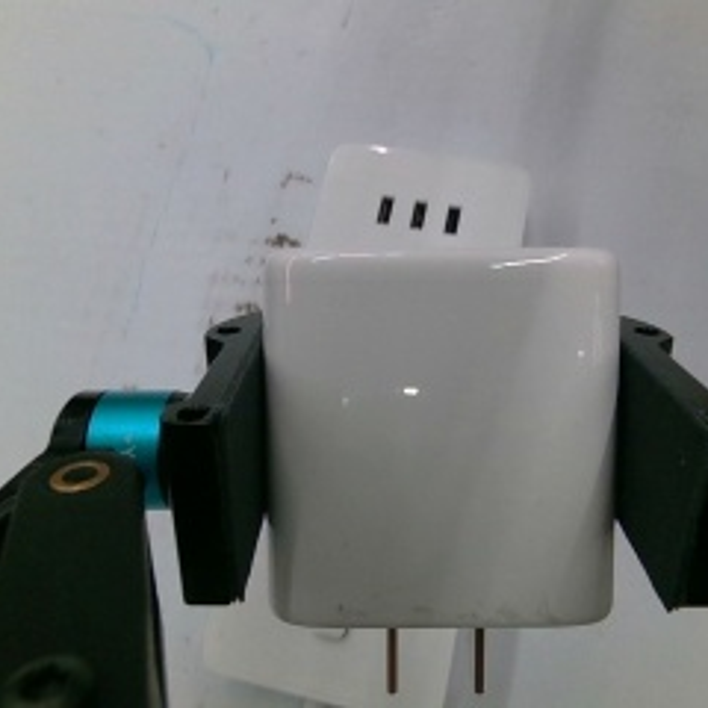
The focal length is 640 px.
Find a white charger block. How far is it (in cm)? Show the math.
Location: (441, 349)
Endpoints: (272, 438), (612, 438)
Size in the image = 612 − 272 = 340 px
True size ≈ 4.2 cm
Distance from the camera = focal length × true size / size in the image = 640 × 4.2 / 340 = 7.9 cm
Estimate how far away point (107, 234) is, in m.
0.307
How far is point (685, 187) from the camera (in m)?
0.286
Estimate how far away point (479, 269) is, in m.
0.077
